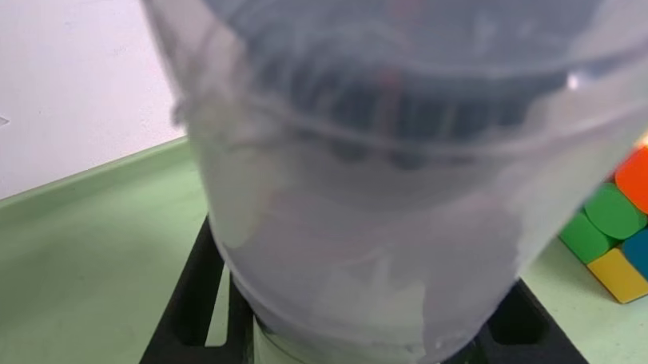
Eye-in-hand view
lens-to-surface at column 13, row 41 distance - 21.9 cm
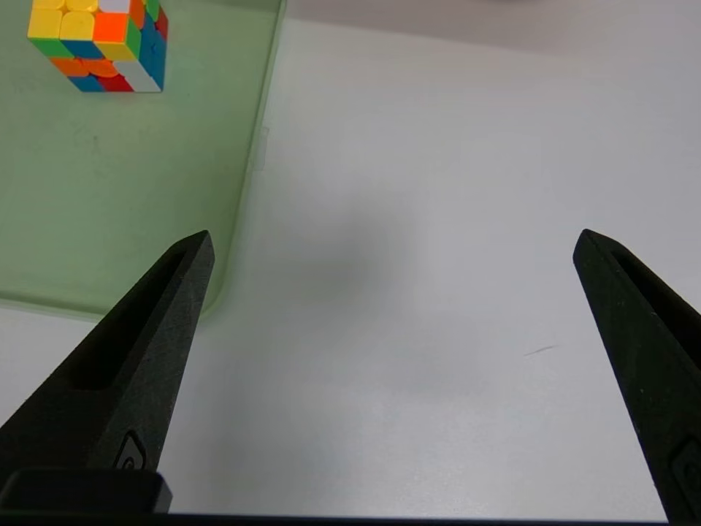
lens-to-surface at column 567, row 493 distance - 27.8 cm
